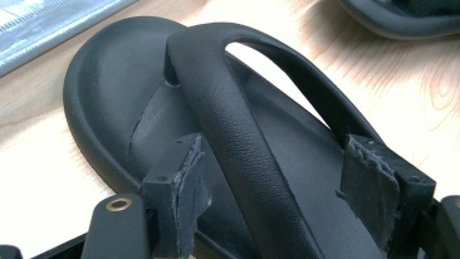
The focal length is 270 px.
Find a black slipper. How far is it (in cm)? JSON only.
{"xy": [158, 88], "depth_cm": 16.7}
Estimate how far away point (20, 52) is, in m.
0.166
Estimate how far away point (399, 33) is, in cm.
24.1
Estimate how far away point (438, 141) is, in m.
0.227
